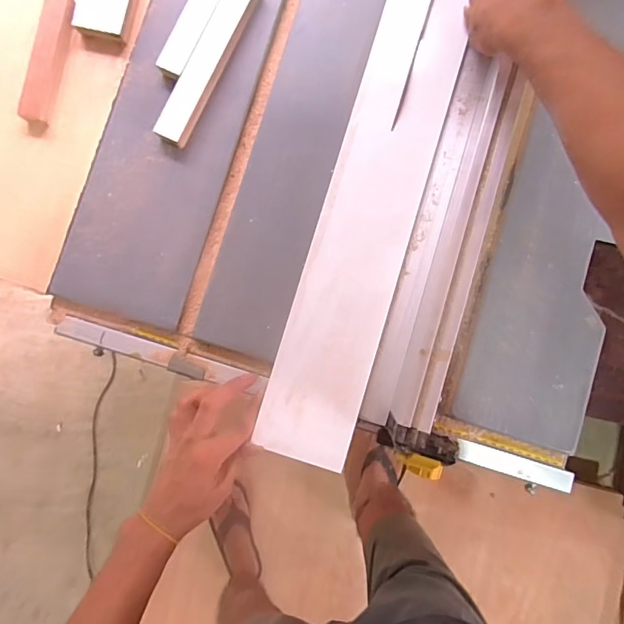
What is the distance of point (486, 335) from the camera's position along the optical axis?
0.505 m

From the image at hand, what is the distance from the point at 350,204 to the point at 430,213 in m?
0.089

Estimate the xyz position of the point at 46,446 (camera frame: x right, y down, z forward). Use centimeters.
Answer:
(-77.9, 39.0, 141.8)

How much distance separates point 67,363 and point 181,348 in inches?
41.23

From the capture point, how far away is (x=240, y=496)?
1.255 m

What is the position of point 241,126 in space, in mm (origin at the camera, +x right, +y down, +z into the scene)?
(-82, -220, 532)

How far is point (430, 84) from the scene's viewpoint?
0.492 m

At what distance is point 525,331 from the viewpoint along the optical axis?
0.501m

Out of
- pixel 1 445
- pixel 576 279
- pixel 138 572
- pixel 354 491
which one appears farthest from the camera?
pixel 1 445

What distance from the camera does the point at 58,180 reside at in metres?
0.541

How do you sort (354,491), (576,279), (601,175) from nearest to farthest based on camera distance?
(601,175) → (576,279) → (354,491)

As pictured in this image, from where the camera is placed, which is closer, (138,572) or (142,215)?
(138,572)

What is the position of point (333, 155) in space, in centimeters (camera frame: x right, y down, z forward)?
(2.5, -17.5, 50.1)

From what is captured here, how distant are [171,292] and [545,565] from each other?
1.271 m

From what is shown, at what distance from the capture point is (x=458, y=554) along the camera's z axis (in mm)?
1243

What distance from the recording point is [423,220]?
0.500 meters

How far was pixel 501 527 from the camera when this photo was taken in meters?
1.259

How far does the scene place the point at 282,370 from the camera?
0.499 m

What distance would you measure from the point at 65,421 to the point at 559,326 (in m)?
1.386

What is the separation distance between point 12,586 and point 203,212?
141.7cm

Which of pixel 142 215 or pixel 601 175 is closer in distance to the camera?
pixel 601 175

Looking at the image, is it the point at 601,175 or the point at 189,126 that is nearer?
the point at 601,175

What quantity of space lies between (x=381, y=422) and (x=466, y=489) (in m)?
0.882
